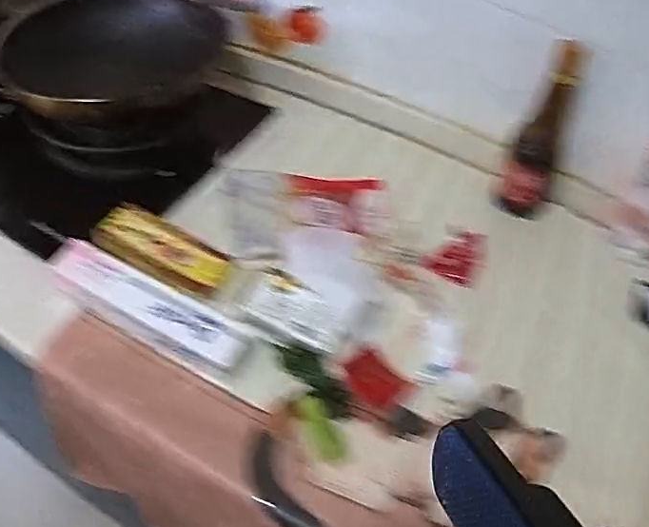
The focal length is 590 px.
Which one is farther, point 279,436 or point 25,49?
point 25,49

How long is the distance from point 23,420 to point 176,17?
0.696 metres

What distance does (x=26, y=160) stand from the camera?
714 millimetres

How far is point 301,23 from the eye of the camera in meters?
0.813

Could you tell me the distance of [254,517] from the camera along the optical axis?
47.5 cm

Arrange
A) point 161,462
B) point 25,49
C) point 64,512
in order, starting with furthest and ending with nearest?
point 64,512 > point 25,49 > point 161,462

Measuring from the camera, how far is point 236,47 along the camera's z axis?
893 millimetres

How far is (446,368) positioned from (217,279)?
25.7 centimetres

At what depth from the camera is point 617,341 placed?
0.641 metres

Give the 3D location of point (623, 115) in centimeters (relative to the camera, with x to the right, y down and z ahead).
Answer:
(39.7, -18.2, 67.0)

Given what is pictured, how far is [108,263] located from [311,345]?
22.5 cm

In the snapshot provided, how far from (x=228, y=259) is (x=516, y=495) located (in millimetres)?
555

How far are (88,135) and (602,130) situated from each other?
0.668 metres

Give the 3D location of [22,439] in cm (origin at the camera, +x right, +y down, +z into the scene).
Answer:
(-60.4, 37.1, 104.3)

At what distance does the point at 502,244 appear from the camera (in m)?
0.719

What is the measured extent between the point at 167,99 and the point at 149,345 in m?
0.294

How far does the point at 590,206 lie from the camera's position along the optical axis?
770 mm

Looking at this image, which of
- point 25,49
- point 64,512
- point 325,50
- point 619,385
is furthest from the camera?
point 64,512

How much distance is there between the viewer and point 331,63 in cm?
83.9

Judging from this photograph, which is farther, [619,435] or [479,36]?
[479,36]

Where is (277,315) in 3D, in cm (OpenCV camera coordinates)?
(-4.7, 5.2, 58.2)

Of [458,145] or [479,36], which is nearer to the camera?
[479,36]

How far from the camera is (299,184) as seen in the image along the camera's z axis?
740 mm
